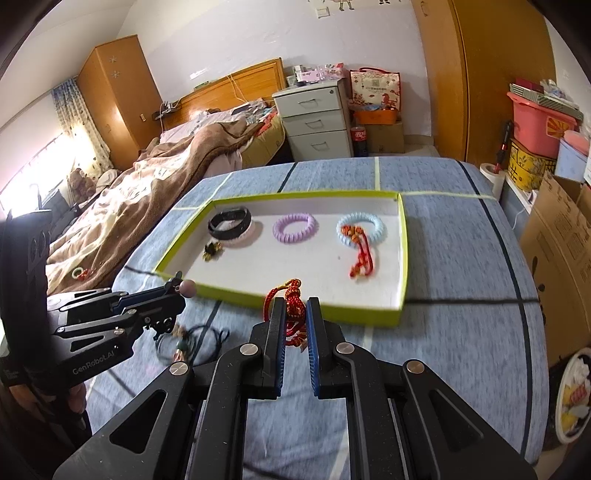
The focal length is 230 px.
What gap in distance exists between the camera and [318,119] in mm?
1181

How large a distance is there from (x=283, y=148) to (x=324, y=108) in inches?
14.65

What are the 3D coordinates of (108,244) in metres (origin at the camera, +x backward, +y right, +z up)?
(-0.551, -0.598, 0.012)

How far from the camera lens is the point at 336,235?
0.252 meters

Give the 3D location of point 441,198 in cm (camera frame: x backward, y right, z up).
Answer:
(-24.9, 19.5, 6.5)

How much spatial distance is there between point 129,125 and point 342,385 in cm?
250.7

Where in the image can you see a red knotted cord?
[291, 299]

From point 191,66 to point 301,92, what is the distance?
1347 millimetres

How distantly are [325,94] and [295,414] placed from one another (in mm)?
1340

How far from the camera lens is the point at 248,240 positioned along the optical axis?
28.7 cm

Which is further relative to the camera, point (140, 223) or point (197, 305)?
point (140, 223)

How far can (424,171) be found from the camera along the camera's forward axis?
30.0 centimetres

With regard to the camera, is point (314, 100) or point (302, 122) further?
point (302, 122)

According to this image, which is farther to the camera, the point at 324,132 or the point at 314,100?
the point at 324,132

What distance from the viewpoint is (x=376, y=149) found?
142.8 centimetres

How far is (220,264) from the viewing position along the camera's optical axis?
0.271 m

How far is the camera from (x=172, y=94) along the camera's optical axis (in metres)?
1.698

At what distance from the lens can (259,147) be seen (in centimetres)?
111.9
